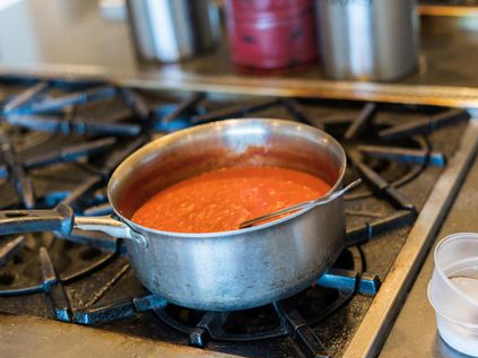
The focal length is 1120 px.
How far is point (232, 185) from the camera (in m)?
1.08
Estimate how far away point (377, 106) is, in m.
1.33
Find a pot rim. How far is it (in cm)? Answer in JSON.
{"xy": [225, 124], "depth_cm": 109.8}
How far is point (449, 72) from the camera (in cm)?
139.7
